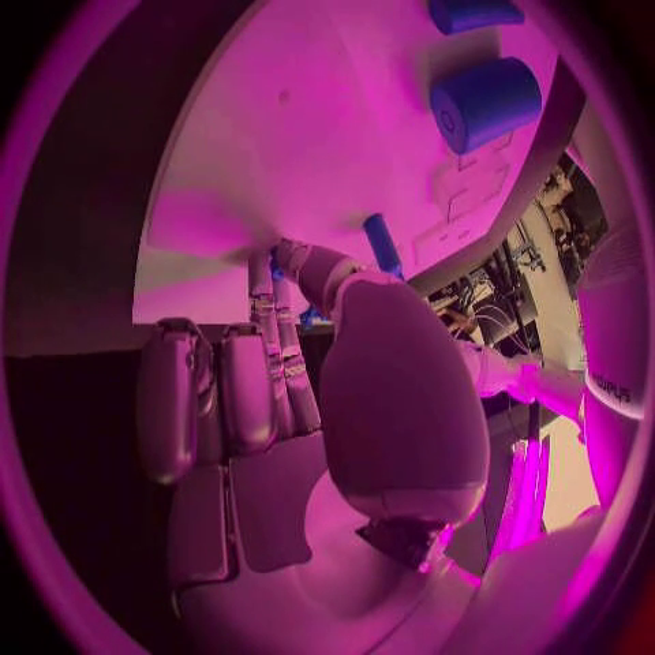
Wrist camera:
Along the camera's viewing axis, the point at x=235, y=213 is 9.0cm out.
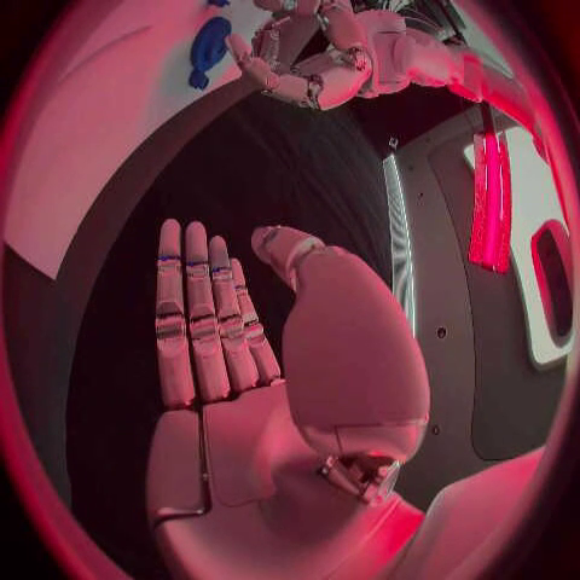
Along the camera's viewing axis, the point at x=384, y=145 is 195.1cm out.
